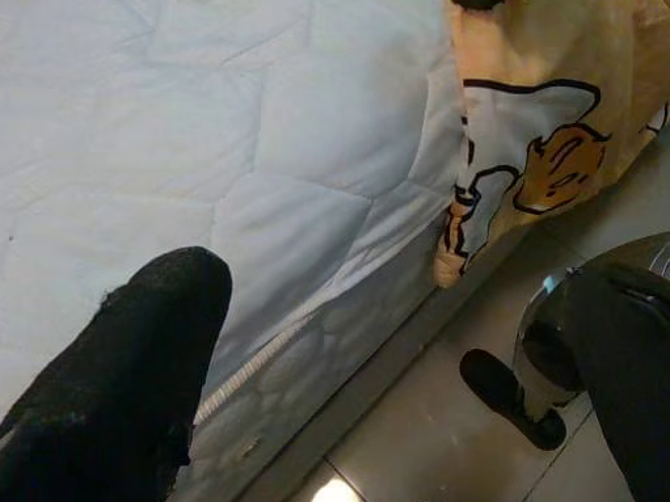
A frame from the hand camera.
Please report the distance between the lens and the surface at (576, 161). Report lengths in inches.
21.2
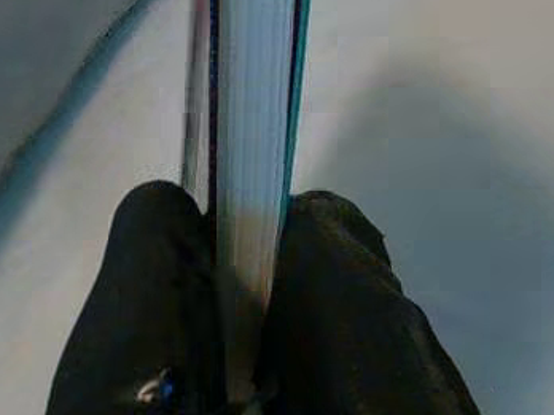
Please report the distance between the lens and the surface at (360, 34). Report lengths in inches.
14.0
